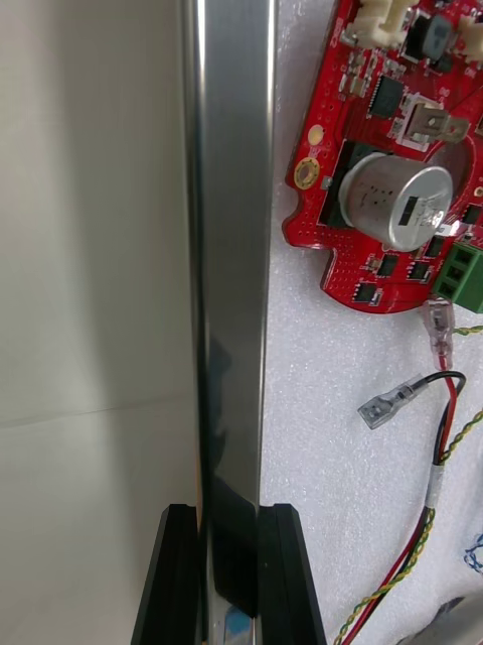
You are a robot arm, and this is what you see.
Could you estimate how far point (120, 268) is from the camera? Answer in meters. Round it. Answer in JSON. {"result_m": 0.11}
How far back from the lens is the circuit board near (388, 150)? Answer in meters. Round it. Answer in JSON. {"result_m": 0.12}
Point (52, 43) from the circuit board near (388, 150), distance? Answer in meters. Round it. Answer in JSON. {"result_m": 0.10}
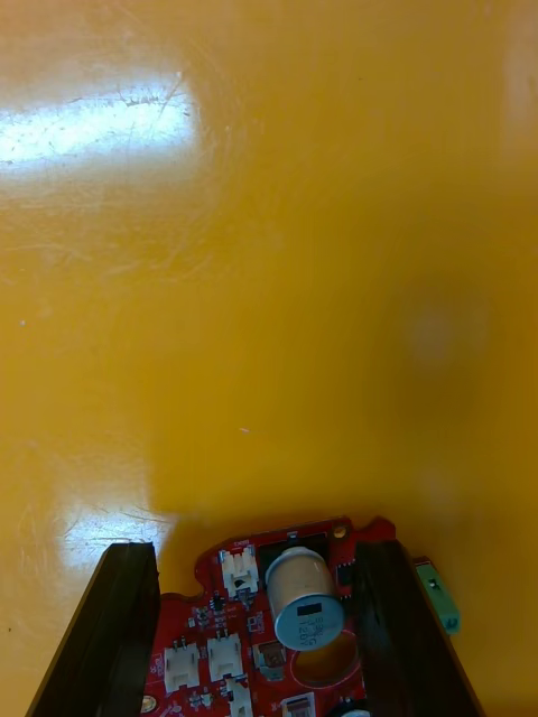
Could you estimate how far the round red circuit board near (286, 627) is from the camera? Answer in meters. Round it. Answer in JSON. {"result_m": 0.09}
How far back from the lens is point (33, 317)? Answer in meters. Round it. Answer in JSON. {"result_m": 0.10}
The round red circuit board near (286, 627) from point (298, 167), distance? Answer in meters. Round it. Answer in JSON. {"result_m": 0.10}
